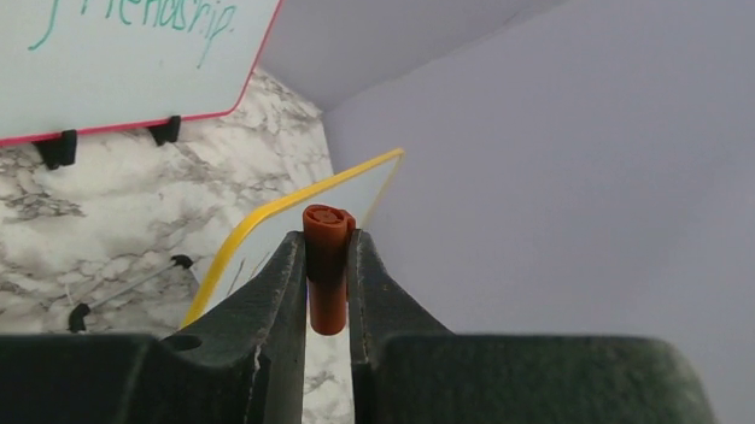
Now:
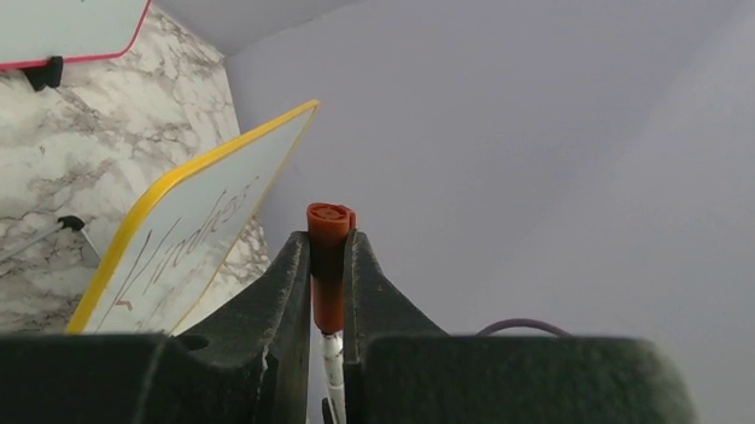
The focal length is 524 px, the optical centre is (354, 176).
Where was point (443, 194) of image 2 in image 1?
[536, 243]
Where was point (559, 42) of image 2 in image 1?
[656, 85]
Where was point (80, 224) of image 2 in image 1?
[189, 262]
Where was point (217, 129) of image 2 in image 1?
[313, 179]
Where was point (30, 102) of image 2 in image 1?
[153, 156]
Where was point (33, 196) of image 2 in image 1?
[152, 237]
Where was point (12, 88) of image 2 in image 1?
[140, 144]
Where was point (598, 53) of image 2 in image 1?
[702, 95]
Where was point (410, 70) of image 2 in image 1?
[500, 119]
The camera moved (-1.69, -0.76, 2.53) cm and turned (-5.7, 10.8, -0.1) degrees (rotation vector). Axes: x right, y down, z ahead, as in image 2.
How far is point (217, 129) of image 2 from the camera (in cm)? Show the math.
Same point in image 1: (313, 179)
Lens distortion: small
With the camera's turn undone = (313, 179) rotated by (5.7, -10.8, 0.1) degrees = (210, 126)
Shift in x = 210 - 217 = -7 px, too small to triangulate
Depth ~ 86.4 cm
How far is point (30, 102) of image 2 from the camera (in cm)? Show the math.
Same point in image 1: (153, 156)
Lens distortion: small
With the camera's turn undone = (153, 156) rotated by (5.7, -10.8, 0.1) degrees = (27, 98)
Shift in y = 98 - 102 = -4 px, too small to triangulate
Depth ~ 48.9 cm
